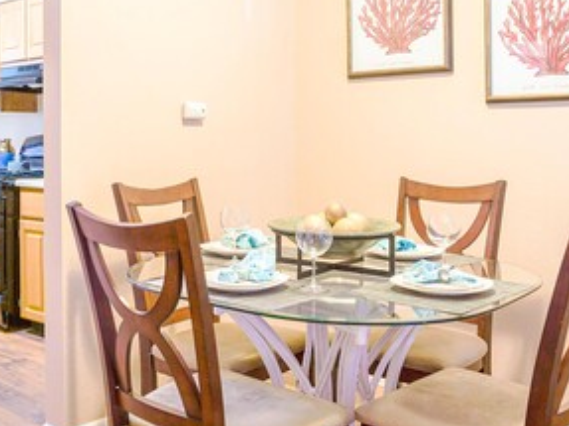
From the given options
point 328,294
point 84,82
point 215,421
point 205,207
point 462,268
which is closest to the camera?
point 215,421

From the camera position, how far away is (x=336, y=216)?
230 centimetres

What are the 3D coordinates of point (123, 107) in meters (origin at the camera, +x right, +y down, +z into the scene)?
(-0.65, -0.43, 2.83)

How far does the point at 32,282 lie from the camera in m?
3.99

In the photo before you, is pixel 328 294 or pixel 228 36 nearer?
pixel 328 294

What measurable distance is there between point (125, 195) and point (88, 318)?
1.68 ft

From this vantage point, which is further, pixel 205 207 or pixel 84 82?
pixel 205 207

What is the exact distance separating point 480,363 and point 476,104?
1.09m

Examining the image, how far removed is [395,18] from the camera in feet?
10.6

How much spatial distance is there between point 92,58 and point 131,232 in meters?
1.38

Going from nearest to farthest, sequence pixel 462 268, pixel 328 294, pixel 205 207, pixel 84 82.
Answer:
pixel 328 294 < pixel 462 268 < pixel 84 82 < pixel 205 207

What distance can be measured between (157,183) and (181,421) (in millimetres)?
1505

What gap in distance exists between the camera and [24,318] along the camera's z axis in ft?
13.5

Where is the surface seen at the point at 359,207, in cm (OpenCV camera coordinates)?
(35, -4, 347)

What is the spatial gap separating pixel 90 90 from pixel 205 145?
672mm

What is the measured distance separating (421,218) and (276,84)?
1.10m

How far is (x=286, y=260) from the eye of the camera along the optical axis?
230cm

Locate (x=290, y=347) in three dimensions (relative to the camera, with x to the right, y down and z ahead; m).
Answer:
(0.01, 0.44, 2.43)

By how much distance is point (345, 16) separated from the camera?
3419 millimetres

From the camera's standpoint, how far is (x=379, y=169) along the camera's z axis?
11.1ft

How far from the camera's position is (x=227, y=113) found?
10.8 ft

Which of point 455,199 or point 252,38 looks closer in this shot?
point 455,199

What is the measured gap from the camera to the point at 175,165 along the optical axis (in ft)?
10.1
